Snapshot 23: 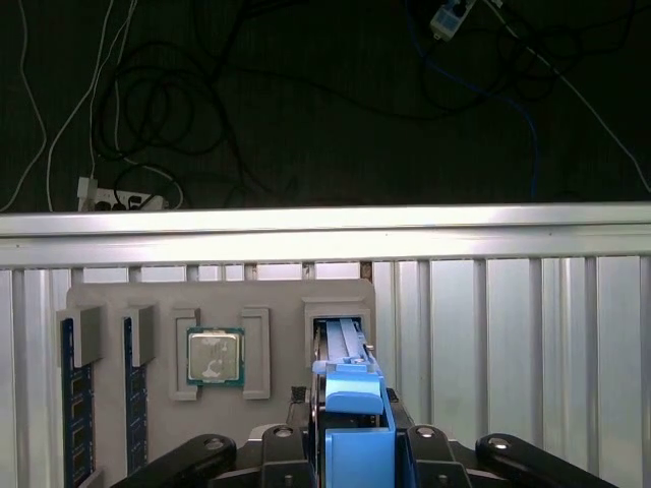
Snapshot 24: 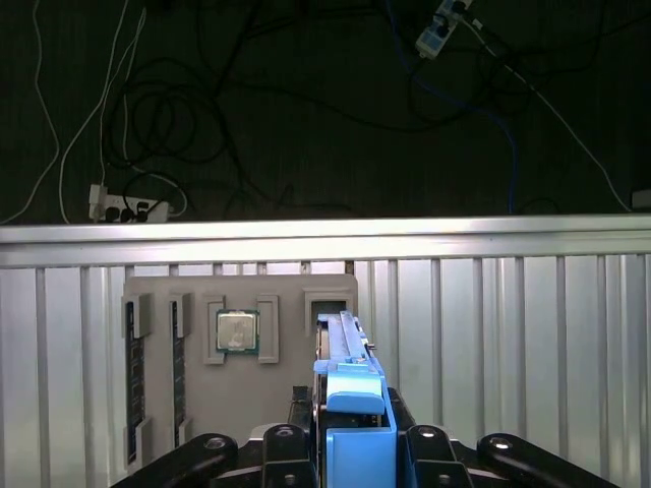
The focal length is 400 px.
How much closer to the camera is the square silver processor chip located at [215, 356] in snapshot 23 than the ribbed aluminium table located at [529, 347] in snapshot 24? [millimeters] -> 120 mm.
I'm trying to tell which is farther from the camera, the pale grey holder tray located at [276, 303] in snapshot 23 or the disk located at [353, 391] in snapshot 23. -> The pale grey holder tray.
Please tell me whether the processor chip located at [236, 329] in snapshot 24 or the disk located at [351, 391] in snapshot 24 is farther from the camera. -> The processor chip.
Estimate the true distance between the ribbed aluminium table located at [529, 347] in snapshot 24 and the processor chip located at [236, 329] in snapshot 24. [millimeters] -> ~272 mm.
